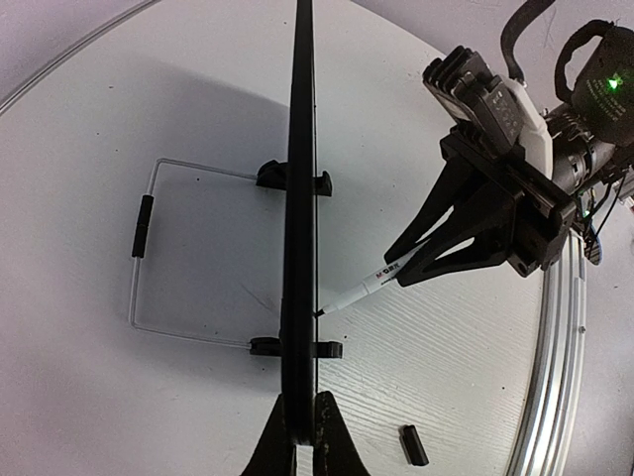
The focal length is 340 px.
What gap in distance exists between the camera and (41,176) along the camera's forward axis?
0.850ft

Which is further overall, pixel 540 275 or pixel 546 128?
pixel 540 275

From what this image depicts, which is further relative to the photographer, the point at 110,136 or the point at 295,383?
the point at 110,136

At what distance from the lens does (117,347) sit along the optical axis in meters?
0.23

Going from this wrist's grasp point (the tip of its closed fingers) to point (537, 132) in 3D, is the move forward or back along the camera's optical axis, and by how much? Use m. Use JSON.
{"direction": "forward", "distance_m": 0.044}

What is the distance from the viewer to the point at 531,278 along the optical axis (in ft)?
1.25

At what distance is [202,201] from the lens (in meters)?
0.30

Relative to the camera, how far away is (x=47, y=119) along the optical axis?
284 mm

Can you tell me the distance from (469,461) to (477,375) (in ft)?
0.30

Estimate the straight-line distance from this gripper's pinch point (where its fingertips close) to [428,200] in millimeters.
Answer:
143

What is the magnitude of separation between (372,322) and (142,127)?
30.2 centimetres

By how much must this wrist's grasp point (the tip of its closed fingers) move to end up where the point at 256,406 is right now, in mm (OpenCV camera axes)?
(-41, 84, 145)

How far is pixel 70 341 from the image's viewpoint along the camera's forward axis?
0.21 m

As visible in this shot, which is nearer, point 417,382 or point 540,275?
point 417,382

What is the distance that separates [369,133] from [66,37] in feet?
1.49

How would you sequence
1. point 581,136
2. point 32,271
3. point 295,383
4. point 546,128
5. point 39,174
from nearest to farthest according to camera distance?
point 295,383, point 546,128, point 581,136, point 32,271, point 39,174

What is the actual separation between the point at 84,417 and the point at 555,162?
14.88 inches

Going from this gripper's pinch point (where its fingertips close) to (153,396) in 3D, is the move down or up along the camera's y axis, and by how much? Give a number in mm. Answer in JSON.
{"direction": "down", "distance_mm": 74}

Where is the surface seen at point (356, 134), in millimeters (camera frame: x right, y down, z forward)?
(57, -116, 388)

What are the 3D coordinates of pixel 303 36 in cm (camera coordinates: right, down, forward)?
(-0.2, -6.3, 9.6)

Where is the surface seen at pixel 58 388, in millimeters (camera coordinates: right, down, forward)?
(-197, 123, 196)

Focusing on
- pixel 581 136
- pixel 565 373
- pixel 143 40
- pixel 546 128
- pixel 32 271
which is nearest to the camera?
pixel 546 128

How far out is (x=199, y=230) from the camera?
0.29 metres

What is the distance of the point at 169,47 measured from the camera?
374 millimetres

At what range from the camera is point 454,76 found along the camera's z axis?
4.70 inches

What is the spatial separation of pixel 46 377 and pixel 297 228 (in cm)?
26.9

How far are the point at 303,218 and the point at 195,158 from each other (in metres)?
0.28
